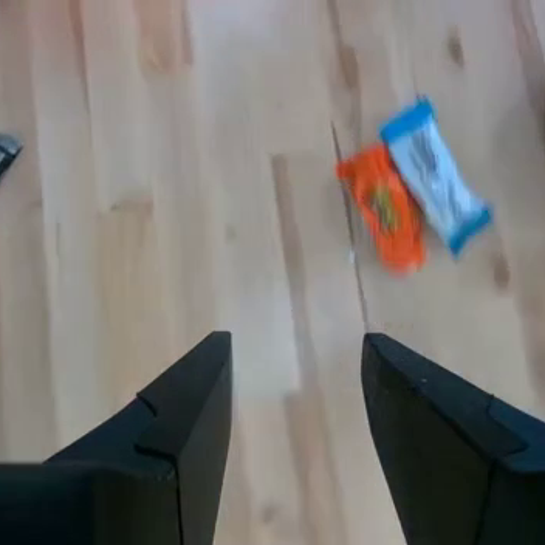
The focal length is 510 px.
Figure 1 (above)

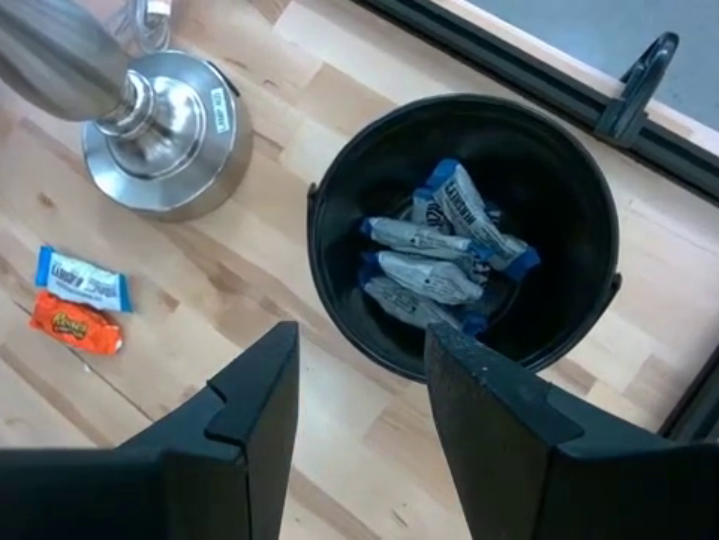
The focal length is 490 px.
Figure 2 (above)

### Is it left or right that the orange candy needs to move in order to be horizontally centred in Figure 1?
left

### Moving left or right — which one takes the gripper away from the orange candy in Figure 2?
right

